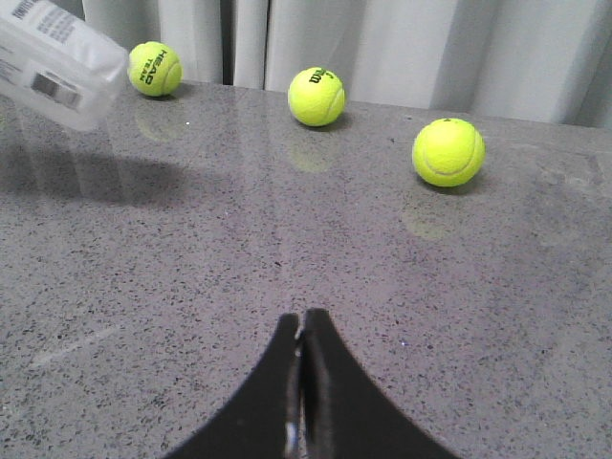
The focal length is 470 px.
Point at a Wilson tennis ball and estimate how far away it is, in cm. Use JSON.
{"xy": [449, 145], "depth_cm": 43.9}
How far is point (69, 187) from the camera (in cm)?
43.2
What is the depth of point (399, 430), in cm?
6.7
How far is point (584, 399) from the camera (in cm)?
28.2
